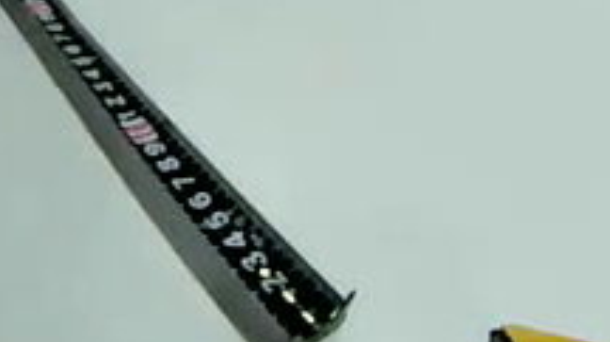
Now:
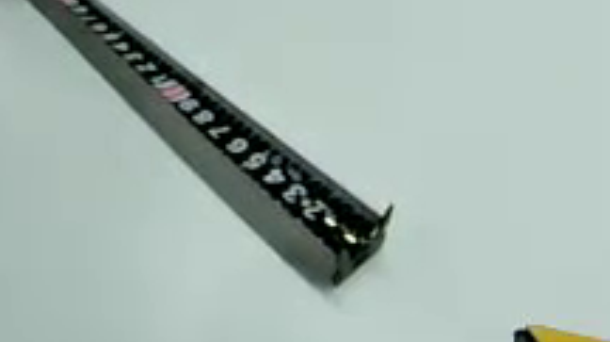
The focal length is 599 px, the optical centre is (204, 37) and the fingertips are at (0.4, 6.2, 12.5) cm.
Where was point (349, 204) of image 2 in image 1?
[311, 280]
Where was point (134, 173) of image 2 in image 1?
[96, 211]
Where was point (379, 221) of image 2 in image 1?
[340, 303]
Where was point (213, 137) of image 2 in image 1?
[175, 188]
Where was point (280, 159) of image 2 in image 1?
[244, 221]
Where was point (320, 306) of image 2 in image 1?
out of view
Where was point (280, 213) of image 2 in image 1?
[237, 282]
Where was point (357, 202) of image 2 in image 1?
[319, 278]
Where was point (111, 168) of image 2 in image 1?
[69, 208]
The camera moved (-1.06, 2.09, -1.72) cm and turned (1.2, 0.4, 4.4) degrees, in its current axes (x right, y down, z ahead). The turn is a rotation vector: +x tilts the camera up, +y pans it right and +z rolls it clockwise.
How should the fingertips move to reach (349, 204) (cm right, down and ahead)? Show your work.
In image 1: (311, 280)
Lens distortion: too large to triangulate
Estimated depth ≈ 19.1 cm
Right of the camera ≈ 4.9 cm
Down from the camera ≈ 5.6 cm
From the fingertips = (right, down, depth) - fingertips = (4.9, 5.6, 19.1) - (0.4, 6.2, 12.5) = (4.5, -0.6, 6.6) cm
Between the fingers? no
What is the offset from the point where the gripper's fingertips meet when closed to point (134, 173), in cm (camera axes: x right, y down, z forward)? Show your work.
In image 1: (96, 211)
Lens distortion: too large to triangulate
Estimated depth ≈ 22.6 cm
Right of the camera ≈ -2.7 cm
Down from the camera ≈ 5.3 cm
From the fingertips = (right, down, depth) - fingertips = (-2.7, 5.3, 22.6) - (0.4, 6.2, 12.5) = (-3.1, -0.9, 10.1) cm
Between the fingers? no
